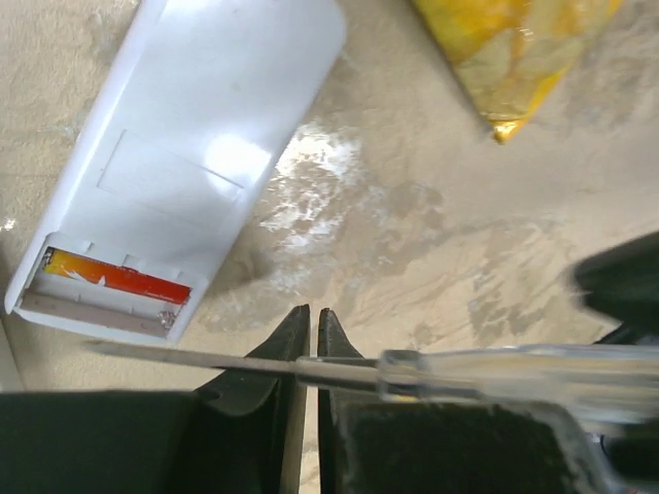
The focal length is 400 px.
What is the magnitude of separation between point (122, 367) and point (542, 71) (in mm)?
214

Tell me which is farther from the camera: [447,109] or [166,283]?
[447,109]

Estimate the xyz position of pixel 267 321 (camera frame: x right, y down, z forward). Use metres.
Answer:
(-0.031, 0.032, 0.182)

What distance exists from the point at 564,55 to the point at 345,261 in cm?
13.3

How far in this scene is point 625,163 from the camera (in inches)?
10.71

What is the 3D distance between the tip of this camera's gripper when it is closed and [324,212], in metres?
0.047

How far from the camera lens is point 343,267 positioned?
18.9cm

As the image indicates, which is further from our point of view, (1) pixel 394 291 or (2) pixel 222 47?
(1) pixel 394 291

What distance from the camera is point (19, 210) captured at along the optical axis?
0.391 ft

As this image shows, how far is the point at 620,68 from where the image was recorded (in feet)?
0.742

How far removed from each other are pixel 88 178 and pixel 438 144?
0.465 ft

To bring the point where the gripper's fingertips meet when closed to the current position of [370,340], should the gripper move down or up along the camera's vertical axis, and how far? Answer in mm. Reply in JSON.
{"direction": "down", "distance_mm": 25}

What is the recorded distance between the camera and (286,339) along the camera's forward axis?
0.108 meters

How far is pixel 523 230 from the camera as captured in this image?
24.7cm

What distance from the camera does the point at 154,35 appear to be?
0.343 feet

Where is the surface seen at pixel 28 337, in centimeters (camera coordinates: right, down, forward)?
(-10.5, 3.0, 13.5)

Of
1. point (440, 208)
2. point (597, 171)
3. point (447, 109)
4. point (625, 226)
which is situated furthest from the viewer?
point (625, 226)

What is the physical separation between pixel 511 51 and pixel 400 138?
0.054m

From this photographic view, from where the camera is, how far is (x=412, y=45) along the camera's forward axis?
0.520 ft

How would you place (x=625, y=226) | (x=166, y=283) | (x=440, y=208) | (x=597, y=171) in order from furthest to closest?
1. (x=625, y=226)
2. (x=597, y=171)
3. (x=440, y=208)
4. (x=166, y=283)

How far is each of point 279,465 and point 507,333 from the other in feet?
0.875

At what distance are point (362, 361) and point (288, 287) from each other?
0.090 m

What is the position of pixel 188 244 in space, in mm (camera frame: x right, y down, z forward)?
(-48, -2, 131)

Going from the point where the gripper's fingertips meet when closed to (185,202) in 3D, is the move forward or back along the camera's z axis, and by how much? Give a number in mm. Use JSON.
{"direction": "back", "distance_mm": 24}

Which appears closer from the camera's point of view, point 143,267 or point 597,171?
point 143,267

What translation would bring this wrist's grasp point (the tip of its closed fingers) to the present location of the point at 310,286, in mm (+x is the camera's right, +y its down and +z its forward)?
(-4, -8, 37)

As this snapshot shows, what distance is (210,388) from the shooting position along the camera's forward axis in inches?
2.99
